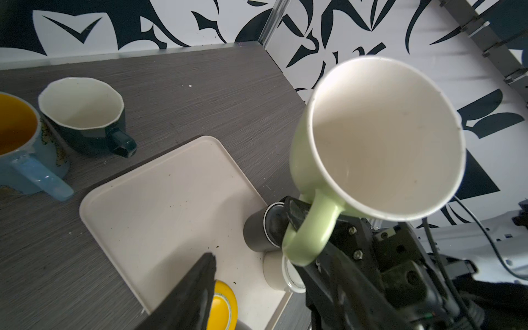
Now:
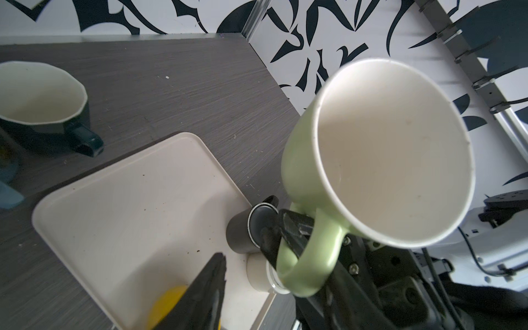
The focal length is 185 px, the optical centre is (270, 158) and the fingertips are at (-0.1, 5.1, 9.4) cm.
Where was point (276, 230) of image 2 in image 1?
[283, 216]
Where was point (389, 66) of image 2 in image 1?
[380, 63]
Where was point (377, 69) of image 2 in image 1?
[369, 66]
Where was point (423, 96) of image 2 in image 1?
[415, 89]
